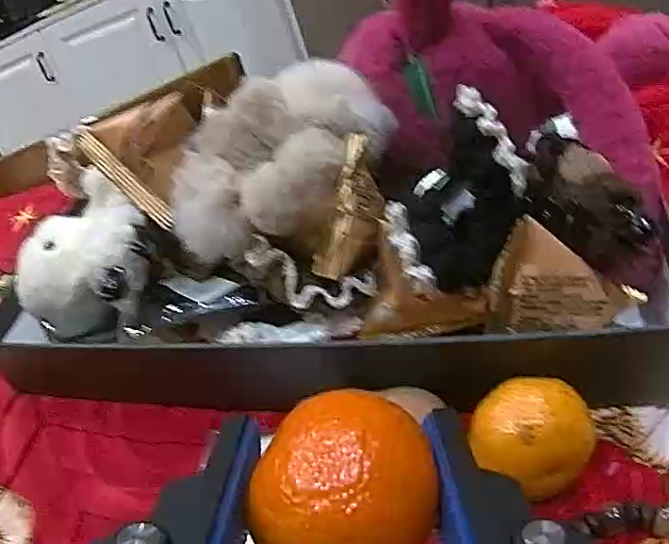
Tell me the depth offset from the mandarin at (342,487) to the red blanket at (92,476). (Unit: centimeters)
12.9
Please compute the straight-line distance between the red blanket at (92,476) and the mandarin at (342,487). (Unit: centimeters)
17.3
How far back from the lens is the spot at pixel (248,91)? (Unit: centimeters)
22.3
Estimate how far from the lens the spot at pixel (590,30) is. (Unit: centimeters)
33.7
